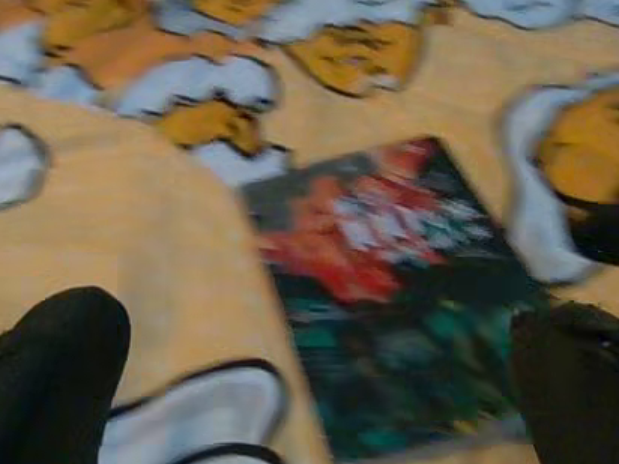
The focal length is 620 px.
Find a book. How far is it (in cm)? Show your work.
Position in the image: (400, 280)
Edge pixels: (292, 335), (519, 262)
Span in pixels = sqrt((519 - 292)^2 + (335 - 262)^2) = 238 px
Physical span ≈ 13.3 cm
Distance = focal length * physical span / span in pixels = 620 * 13.3 / 238 = 34.6 cm
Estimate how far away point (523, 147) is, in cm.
40.1
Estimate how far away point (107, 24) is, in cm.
60.8
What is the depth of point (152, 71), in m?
0.530
